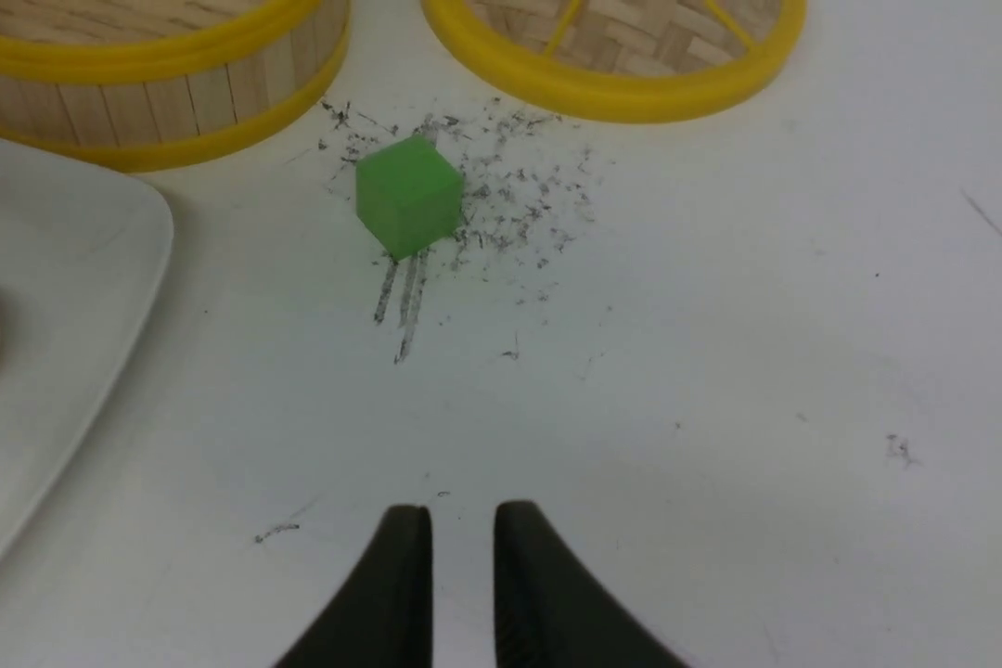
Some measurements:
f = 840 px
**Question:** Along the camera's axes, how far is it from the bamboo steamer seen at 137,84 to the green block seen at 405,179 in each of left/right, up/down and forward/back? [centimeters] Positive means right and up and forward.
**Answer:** (11.3, -4.0, -0.1)

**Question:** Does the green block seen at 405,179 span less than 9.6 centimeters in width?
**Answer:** Yes

